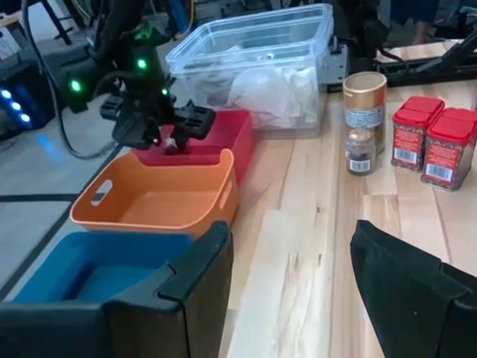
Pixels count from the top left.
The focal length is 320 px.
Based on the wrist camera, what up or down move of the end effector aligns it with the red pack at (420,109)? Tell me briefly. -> Looks like 0.1 centimeters up.
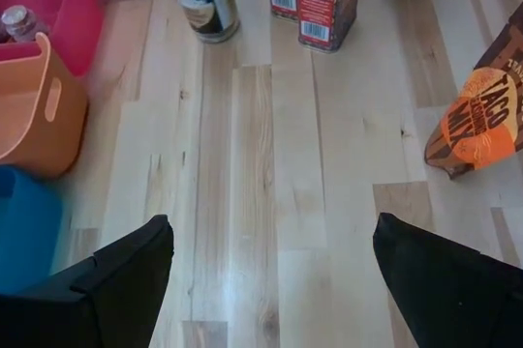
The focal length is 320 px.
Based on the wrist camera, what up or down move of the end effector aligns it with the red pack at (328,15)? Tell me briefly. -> Looks like 9.8 centimeters up.
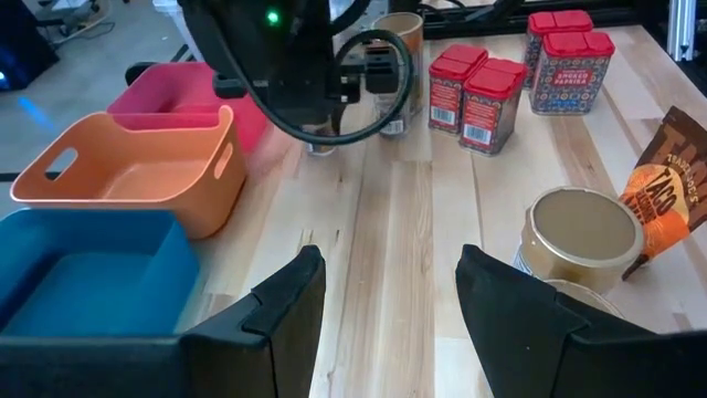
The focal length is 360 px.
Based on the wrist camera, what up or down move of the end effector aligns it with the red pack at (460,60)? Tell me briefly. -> Looks like 6.9 centimeters up.
